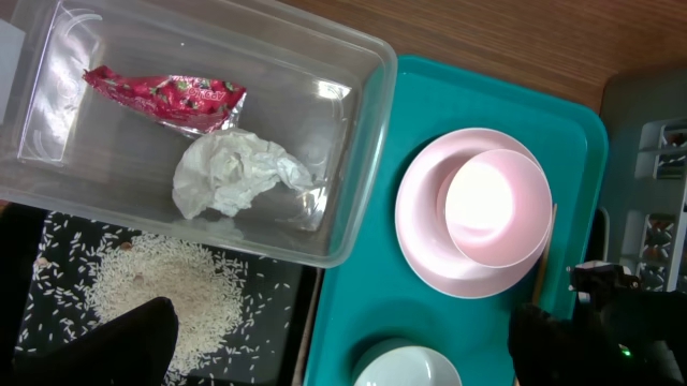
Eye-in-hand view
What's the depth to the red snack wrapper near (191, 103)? 32.5 centimetres
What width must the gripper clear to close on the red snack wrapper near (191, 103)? 4.2 centimetres
